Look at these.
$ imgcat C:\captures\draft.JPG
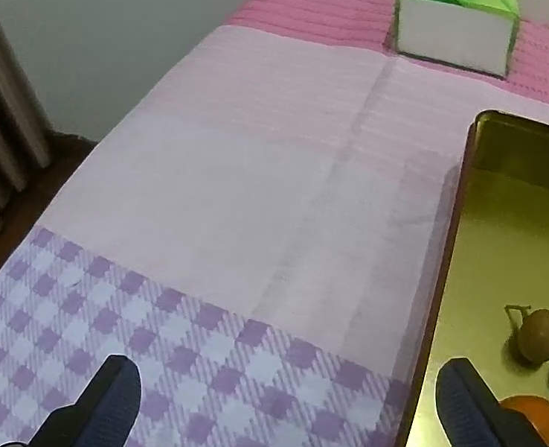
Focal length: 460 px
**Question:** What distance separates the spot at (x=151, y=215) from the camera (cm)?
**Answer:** 26.9 centimeters

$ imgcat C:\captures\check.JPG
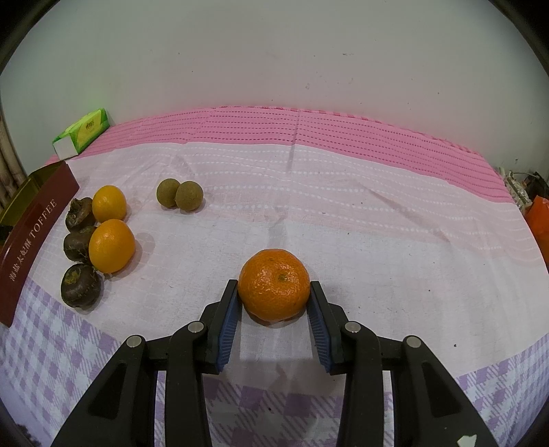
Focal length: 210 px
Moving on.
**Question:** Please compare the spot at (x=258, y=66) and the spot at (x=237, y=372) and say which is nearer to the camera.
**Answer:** The spot at (x=237, y=372)

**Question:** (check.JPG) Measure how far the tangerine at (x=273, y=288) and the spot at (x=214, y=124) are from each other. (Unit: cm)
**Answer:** 28.9 centimeters

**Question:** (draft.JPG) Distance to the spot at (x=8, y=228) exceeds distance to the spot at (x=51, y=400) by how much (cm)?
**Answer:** 77.3 centimeters

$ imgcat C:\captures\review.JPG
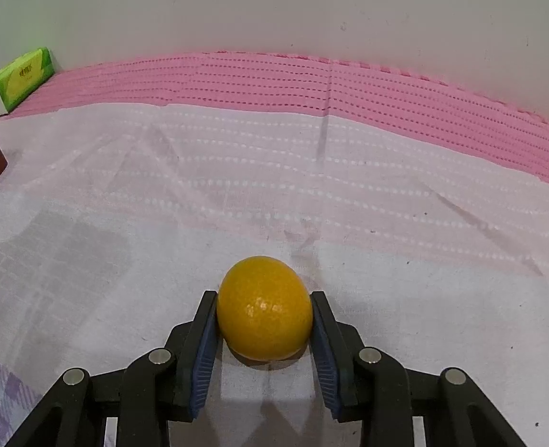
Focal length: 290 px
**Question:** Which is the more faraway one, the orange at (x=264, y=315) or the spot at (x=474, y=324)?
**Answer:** The spot at (x=474, y=324)

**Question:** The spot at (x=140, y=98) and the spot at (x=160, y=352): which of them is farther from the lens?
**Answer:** The spot at (x=140, y=98)

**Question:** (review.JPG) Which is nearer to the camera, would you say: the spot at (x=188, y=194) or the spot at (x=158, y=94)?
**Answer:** The spot at (x=188, y=194)

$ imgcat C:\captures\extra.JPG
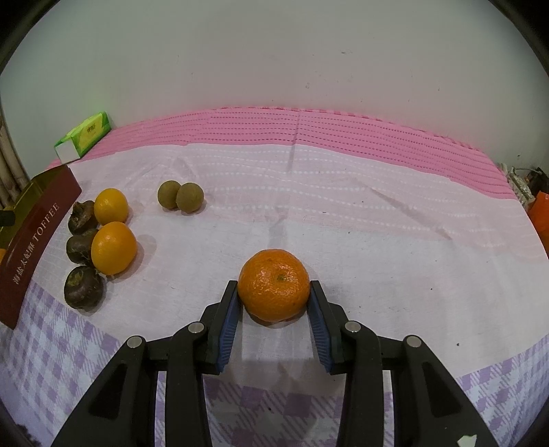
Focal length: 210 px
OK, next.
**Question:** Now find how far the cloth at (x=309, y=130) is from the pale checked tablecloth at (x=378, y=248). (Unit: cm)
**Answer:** 20.0 centimeters

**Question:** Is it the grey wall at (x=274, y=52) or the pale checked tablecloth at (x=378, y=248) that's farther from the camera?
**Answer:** The grey wall

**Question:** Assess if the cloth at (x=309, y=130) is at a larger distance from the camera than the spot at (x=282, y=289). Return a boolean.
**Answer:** True

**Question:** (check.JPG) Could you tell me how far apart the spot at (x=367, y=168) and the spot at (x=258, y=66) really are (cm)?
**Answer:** 25.7 centimeters

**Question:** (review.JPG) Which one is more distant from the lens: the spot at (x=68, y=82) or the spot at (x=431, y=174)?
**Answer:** The spot at (x=68, y=82)

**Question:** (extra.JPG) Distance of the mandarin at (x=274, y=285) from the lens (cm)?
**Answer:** 10.1 centimeters

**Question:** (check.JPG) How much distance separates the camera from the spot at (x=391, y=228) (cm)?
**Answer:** 15.9 centimeters

